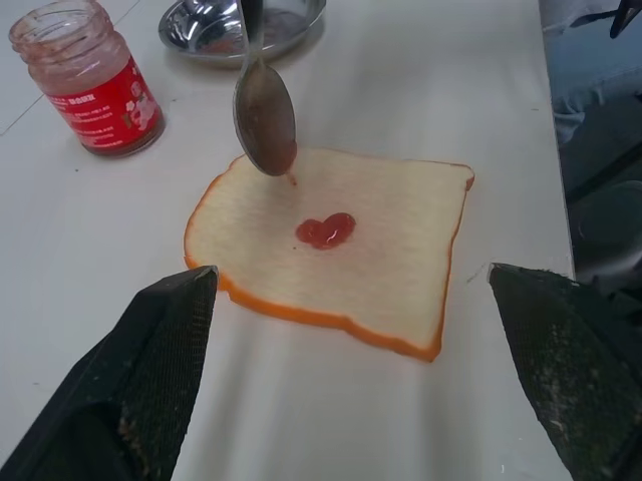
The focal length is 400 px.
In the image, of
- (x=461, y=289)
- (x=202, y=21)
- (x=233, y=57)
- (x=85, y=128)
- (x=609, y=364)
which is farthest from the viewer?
(x=202, y=21)

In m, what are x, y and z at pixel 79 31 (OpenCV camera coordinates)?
(-0.129, -0.113, 0.208)

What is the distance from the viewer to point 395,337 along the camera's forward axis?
160mm

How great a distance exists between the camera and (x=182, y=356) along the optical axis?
0.076 meters

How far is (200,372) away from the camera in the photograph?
88mm

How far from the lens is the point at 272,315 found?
18.2 cm

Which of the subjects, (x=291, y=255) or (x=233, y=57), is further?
(x=233, y=57)

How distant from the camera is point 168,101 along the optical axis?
296 millimetres

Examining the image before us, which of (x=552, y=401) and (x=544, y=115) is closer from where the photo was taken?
(x=552, y=401)

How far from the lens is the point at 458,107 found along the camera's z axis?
0.830ft

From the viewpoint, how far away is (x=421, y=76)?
0.908ft

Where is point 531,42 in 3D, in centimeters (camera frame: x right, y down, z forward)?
(15.3, -14.6, 28.5)

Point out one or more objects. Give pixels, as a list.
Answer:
- spoon (263, 119)

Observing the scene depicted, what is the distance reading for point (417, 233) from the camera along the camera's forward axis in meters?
0.189

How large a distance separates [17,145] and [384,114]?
26.6cm

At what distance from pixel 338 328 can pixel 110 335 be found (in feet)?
0.387

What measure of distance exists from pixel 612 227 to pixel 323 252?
11.34 inches

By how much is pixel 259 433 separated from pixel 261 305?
5.3cm
